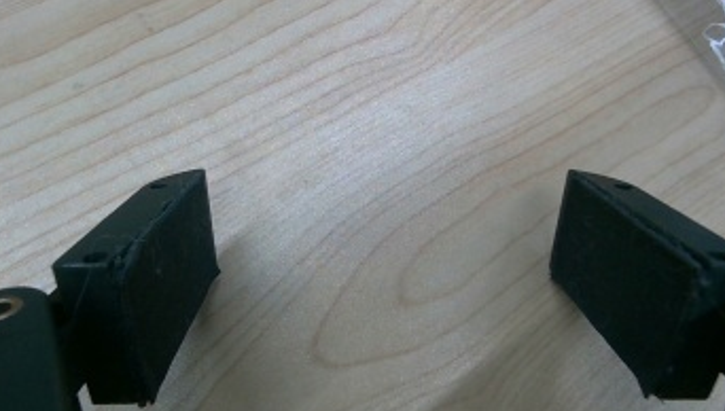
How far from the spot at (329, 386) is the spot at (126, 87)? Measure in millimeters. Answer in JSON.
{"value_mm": 93}
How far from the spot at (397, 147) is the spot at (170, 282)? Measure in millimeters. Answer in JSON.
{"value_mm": 63}
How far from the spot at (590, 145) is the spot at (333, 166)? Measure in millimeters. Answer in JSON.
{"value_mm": 66}
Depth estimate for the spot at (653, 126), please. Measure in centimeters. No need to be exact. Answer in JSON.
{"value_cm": 12}
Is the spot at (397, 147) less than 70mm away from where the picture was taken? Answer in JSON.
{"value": false}
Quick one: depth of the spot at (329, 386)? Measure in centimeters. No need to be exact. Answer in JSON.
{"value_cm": 9}
